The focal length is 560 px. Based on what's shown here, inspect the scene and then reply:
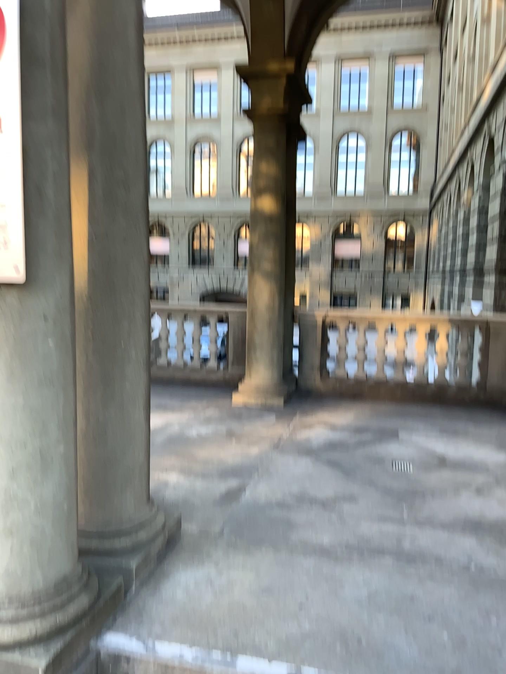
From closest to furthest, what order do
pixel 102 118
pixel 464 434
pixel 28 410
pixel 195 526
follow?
1. pixel 28 410
2. pixel 102 118
3. pixel 195 526
4. pixel 464 434

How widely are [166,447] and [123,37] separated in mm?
2752

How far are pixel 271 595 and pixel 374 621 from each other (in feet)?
1.44

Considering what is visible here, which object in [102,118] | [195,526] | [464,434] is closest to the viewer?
[102,118]

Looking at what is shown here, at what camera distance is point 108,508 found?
2678 mm

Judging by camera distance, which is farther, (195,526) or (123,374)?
(195,526)

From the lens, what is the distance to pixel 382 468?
381 centimetres

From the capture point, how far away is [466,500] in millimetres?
3246

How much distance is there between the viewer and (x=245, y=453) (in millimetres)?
4176

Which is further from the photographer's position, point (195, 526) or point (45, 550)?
point (195, 526)

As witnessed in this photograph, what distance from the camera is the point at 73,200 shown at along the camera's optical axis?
2.35m

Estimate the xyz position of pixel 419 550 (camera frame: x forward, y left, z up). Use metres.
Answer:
(2.78, -0.83, -1.09)

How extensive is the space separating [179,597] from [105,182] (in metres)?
1.85

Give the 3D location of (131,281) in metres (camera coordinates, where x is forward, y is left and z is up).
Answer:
(2.61, 0.56, 0.22)

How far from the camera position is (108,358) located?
260 cm

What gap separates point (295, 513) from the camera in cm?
319

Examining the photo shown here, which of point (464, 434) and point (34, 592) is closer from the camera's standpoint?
point (34, 592)

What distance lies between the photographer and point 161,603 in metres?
2.38

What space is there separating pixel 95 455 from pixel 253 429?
2422mm

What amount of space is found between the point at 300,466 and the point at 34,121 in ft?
9.27

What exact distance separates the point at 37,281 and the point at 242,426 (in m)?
3.26

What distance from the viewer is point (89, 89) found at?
2432 millimetres

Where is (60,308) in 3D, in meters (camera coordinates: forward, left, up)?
(2.02, 0.69, 0.08)
